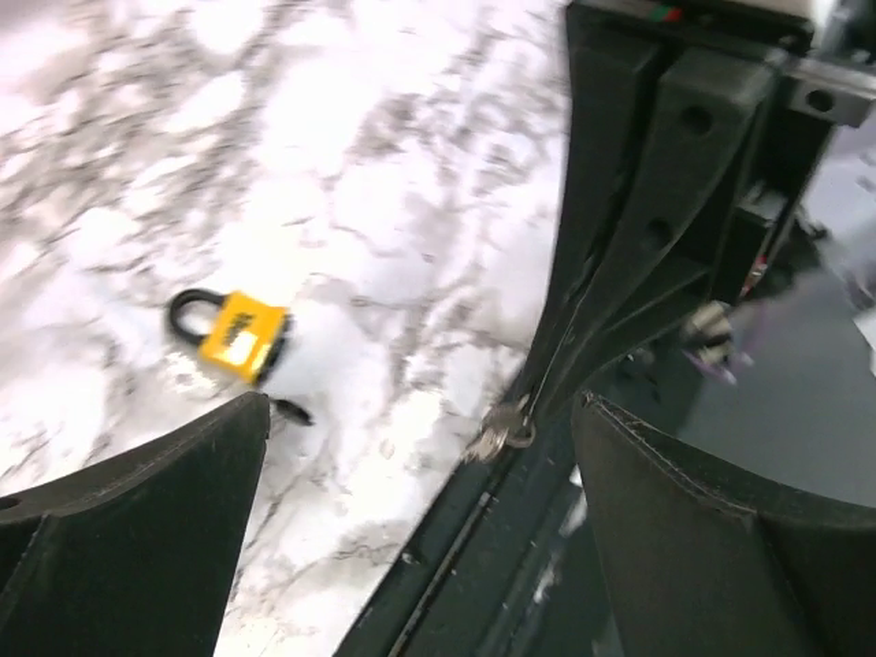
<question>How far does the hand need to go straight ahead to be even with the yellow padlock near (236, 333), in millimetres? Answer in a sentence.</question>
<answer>For the fingertips to be even with the yellow padlock near (236, 333), the arm must advance 113 millimetres.</answer>
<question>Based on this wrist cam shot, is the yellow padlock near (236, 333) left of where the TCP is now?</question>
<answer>yep</answer>
